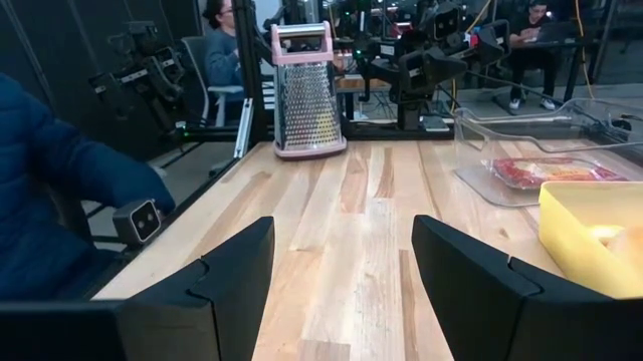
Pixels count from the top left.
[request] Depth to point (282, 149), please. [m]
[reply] 0.674 m
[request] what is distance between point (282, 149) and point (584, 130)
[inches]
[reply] 24.8 in
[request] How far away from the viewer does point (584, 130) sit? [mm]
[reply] 676 mm
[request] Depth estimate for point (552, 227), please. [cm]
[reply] 34.7 cm
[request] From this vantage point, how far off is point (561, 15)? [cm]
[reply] 373.6 cm
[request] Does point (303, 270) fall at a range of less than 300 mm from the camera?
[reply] nope
